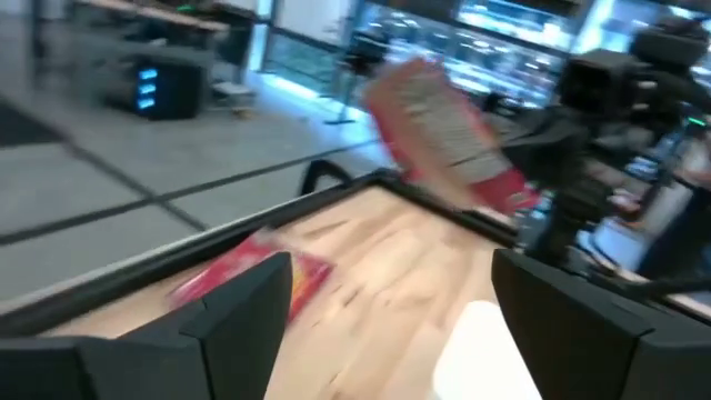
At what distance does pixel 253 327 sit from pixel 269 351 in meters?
0.01

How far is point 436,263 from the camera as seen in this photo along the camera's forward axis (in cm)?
58.3

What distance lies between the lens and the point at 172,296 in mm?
370

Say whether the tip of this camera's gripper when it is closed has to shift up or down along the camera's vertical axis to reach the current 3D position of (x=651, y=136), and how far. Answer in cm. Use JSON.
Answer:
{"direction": "up", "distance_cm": 8.6}

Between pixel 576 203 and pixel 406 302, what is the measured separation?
33.4cm

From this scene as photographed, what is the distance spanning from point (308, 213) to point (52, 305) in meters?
0.36

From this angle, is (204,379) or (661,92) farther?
(661,92)

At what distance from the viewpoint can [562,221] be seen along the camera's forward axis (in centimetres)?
60.8

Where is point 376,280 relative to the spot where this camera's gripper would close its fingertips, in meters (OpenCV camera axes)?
(0.014, 0.088, 0.389)

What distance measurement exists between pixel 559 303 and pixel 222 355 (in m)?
0.07

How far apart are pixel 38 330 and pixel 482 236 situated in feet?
2.23

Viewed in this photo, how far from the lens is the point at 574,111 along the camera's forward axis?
33.7 cm

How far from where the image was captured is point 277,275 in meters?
0.09

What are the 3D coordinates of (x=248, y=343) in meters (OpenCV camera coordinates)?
(-0.023, 0.029, 0.075)

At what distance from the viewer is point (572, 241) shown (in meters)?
0.61

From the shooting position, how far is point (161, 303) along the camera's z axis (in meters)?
0.36

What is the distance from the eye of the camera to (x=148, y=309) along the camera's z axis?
35.0 cm

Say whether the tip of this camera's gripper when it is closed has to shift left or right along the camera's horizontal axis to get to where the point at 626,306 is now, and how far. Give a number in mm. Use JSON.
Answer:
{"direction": "right", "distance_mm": 42}

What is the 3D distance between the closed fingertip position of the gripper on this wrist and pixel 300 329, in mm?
304

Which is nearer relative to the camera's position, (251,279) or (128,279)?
(251,279)

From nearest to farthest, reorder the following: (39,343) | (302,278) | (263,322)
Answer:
(39,343), (263,322), (302,278)

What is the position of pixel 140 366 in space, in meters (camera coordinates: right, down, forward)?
(-0.027, 0.020, 0.044)

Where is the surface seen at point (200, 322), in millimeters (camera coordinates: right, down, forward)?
(-28, 21, 63)

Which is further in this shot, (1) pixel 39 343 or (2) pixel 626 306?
(2) pixel 626 306

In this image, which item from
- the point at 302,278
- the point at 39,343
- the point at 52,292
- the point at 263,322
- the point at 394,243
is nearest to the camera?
the point at 39,343

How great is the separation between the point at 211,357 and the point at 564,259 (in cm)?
69.5

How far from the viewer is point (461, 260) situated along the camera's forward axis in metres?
0.61
